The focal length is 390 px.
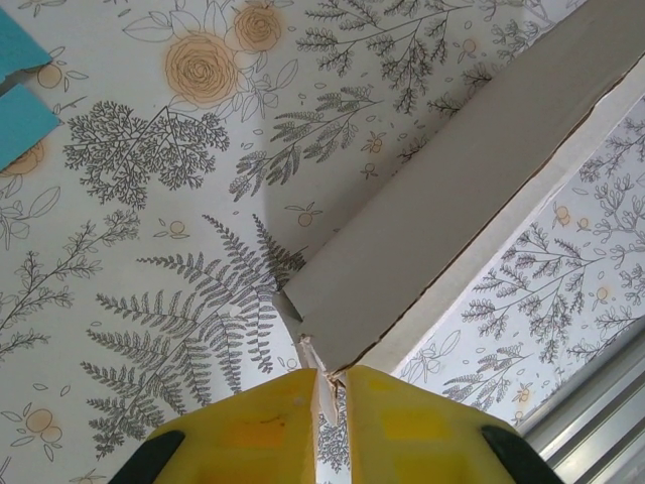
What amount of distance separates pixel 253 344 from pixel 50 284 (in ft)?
0.373

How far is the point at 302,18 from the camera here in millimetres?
235

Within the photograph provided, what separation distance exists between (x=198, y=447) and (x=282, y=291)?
0.166 meters

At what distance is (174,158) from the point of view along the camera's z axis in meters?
0.221

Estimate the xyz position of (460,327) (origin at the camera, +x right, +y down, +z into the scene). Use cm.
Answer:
(9.0, 5.7, 26.3)

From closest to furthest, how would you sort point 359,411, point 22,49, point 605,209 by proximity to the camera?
point 359,411
point 22,49
point 605,209

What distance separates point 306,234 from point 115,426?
15.2 centimetres

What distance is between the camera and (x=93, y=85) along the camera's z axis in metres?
0.210

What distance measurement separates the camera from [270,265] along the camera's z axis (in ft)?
0.768

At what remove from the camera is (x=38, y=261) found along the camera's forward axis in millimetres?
207

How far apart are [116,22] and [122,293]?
14.9cm

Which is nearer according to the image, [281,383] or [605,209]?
[281,383]

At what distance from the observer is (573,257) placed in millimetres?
281

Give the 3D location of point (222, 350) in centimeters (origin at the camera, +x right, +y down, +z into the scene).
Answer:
(-6.1, 6.3, 22.9)

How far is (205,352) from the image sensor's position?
227mm

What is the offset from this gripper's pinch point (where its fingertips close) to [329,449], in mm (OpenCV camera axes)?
(0, 95, 151)

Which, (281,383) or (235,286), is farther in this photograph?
(235,286)

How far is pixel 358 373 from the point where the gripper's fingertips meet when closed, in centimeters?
0.8

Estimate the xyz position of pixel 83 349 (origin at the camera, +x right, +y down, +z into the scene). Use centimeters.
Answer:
(-13.3, 5.8, 21.3)

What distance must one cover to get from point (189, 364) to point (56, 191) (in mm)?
119

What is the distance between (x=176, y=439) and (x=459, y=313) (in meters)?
0.230

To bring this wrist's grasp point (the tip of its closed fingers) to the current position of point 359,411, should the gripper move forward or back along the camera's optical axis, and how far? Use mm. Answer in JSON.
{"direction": "back", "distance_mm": 19}

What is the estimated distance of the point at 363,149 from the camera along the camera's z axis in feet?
0.803

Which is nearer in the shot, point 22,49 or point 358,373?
point 358,373

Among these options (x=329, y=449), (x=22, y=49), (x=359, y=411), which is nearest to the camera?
(x=359, y=411)

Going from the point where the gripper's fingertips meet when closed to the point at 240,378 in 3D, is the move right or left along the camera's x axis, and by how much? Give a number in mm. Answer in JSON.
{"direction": "left", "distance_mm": 52}

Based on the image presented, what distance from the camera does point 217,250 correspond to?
227 millimetres
